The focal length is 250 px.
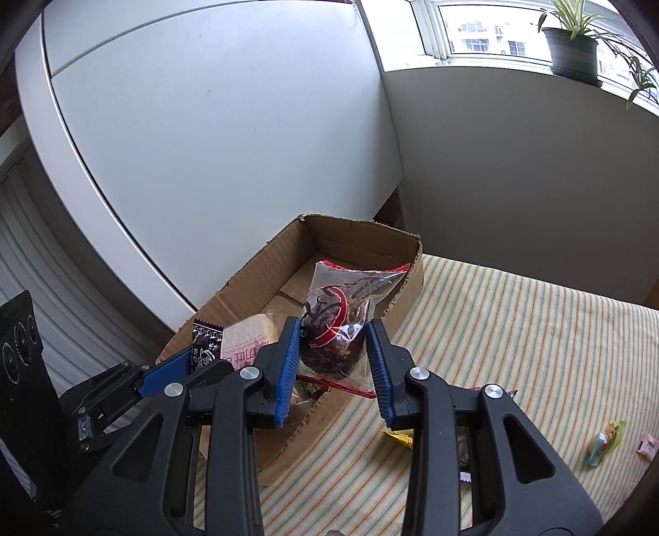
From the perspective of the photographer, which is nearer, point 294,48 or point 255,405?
point 255,405

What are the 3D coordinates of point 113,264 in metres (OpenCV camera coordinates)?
(-0.222, 0.005, 0.188)

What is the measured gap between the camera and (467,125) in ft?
1.537

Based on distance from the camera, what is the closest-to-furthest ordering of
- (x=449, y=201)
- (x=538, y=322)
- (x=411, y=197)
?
(x=538, y=322), (x=449, y=201), (x=411, y=197)

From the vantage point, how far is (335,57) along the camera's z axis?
0.373 metres

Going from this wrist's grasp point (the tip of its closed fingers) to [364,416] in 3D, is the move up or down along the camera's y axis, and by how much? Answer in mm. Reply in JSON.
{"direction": "down", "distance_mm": 92}

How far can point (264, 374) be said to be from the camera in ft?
0.251

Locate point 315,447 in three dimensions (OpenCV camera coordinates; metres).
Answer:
(-0.012, 0.154, 0.168)

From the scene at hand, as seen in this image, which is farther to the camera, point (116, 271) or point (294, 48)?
point (294, 48)

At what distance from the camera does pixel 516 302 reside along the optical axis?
20.1 cm

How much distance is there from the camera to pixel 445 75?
41.3cm

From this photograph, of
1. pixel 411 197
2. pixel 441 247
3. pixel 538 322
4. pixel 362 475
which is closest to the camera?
pixel 362 475

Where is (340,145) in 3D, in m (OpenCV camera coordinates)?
(0.018, -0.216, 0.446)

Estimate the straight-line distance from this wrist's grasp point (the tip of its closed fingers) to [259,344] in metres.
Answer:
0.111

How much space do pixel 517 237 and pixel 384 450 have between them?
66.7 centimetres

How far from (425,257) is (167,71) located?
0.373 meters

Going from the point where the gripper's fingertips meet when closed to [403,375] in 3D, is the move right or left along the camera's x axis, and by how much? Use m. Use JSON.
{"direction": "right", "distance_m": 0.023}

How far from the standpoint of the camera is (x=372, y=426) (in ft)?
0.562

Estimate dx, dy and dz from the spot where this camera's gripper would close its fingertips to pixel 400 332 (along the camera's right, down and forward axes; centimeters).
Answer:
(6.5, 3.2, 9.9)

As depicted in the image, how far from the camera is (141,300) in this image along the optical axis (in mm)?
220

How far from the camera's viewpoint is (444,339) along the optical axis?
20.6 cm

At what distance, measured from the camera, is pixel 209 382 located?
115mm

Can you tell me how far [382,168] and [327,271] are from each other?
517 mm

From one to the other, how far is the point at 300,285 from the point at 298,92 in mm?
299

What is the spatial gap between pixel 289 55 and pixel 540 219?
67.5cm

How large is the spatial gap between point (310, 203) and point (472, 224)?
1.617 ft
